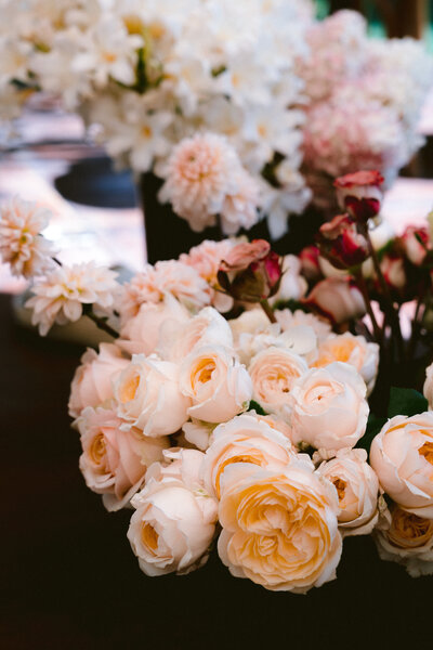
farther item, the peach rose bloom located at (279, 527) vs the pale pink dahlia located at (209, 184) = pale pink dahlia
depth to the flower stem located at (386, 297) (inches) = 32.4
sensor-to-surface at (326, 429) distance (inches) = 26.0
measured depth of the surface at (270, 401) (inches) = 28.0
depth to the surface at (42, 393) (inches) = 41.8
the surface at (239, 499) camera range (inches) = 24.8
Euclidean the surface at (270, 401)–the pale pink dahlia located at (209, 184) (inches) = 10.9
